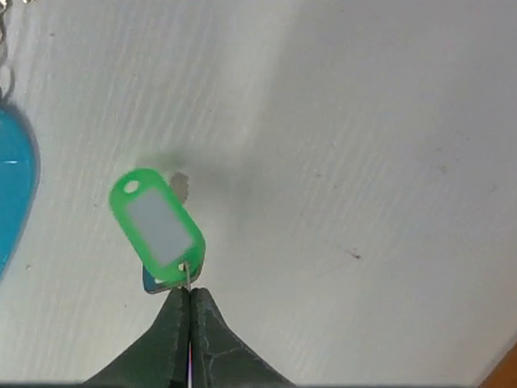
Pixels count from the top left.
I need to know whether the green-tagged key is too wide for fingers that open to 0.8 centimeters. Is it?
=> yes
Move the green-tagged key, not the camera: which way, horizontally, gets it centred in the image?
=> right
